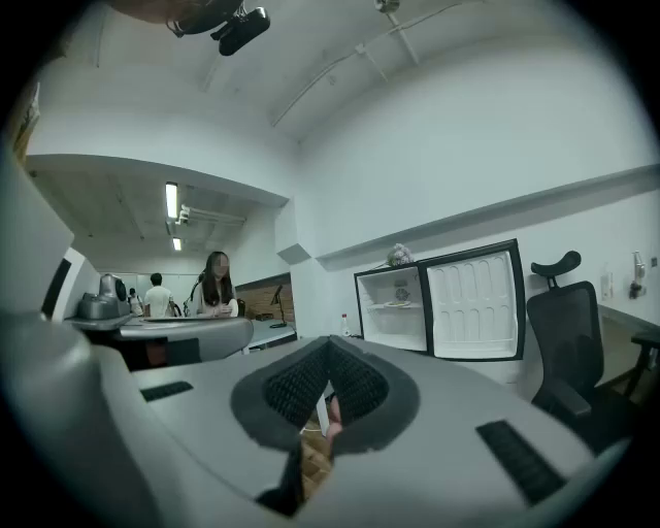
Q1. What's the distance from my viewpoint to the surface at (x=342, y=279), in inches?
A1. 56.3 inches

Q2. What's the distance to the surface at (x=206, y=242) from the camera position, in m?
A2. 4.177 metres

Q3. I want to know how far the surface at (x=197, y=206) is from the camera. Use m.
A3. 2.596 metres

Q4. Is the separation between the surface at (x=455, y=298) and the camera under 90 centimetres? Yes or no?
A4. Yes

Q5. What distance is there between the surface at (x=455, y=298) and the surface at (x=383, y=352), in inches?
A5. 25.1 inches

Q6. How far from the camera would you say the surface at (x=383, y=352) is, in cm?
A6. 8.1 centimetres

